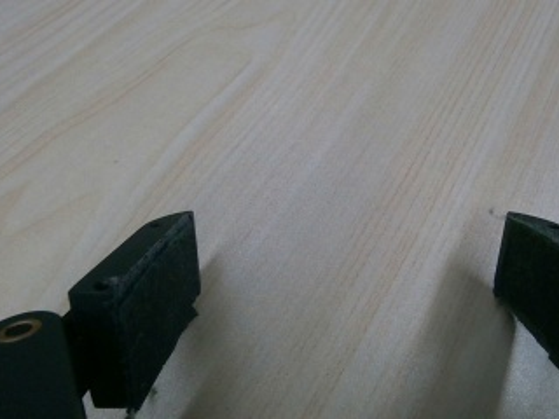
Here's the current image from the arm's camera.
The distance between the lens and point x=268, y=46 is 149 millimeters.
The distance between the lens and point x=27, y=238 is 117 millimeters.
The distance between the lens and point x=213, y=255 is 109 millimeters.
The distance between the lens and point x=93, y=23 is 162 millimeters.
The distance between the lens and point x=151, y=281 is 71 millimeters.
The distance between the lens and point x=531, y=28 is 145 millimeters.
